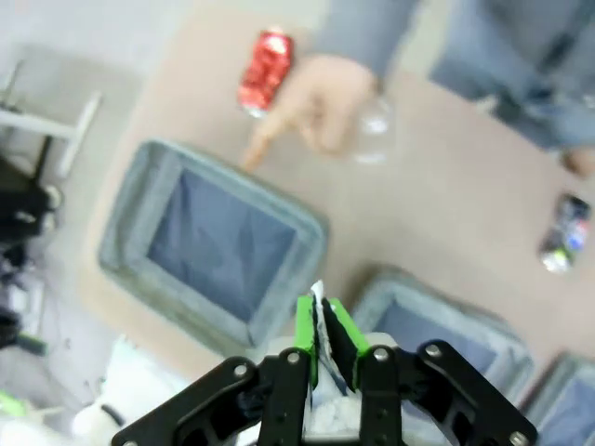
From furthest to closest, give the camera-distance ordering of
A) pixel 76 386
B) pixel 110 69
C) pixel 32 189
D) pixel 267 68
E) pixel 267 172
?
pixel 76 386 > pixel 110 69 > pixel 32 189 > pixel 267 172 > pixel 267 68

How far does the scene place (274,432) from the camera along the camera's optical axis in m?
0.077

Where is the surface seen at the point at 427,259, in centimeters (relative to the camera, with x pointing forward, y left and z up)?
(46.6, -19.0, -4.0)

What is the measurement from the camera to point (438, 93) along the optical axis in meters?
0.449

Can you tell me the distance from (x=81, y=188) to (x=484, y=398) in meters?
1.899

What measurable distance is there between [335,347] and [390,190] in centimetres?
37.5

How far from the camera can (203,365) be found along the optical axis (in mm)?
526

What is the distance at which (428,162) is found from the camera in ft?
1.506

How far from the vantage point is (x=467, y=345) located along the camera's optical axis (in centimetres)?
45.5

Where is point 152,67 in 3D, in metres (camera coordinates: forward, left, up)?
(1.471, 0.714, 0.824)

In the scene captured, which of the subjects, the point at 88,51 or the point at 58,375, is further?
the point at 58,375

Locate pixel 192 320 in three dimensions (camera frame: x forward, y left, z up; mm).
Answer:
(488, 153, -133)

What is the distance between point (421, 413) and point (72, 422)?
235.0 centimetres

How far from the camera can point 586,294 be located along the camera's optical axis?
1.384 ft

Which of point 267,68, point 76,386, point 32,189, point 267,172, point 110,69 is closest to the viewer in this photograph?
point 267,68

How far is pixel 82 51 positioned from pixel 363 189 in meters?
2.002

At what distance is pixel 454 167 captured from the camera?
1.487 ft

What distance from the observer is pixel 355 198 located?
18.80 inches

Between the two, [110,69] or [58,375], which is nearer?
[110,69]

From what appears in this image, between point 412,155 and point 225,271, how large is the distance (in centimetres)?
32.3

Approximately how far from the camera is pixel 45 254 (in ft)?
5.256

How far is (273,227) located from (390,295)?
193 millimetres
